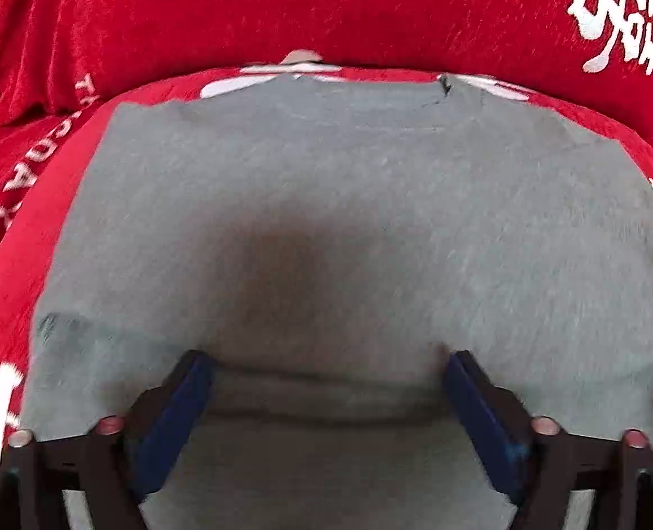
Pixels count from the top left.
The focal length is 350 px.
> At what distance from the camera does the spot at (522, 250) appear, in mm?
The z-distance from the camera to the spot at (522, 250) is 150mm.
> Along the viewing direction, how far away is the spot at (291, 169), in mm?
Along the camera's viewing axis, the spot at (291, 169) is 187mm out.
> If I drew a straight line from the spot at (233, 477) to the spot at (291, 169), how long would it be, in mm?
The direct distance between the spot at (233, 477) and the spot at (291, 169) works out to 153mm.
